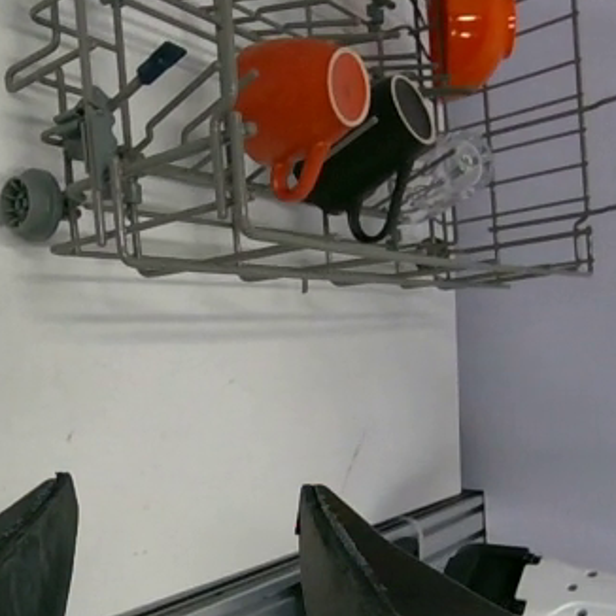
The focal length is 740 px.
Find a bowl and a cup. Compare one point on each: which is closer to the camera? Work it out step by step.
Bowl: pixel (471, 21), depth ≈ 59.2 cm
Cup: pixel (297, 106), depth ≈ 36.9 cm
Comparison: 36.9 < 59.2
Closer to the camera: cup
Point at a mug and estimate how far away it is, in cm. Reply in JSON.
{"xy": [378, 138], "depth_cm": 46.6}
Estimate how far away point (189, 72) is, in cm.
49.5
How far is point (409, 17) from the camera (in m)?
0.67
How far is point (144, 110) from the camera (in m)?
0.46
